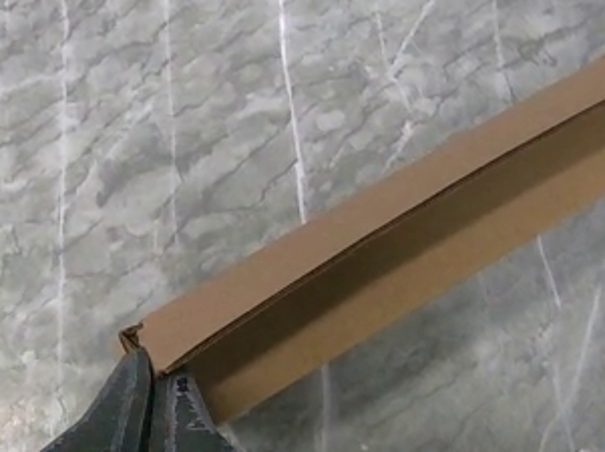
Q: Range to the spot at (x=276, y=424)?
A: 23.1 centimetres
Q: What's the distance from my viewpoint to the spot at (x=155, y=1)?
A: 27.0 centimetres
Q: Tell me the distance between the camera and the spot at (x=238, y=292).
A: 14.4 centimetres
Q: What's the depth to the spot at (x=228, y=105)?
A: 26.2 centimetres
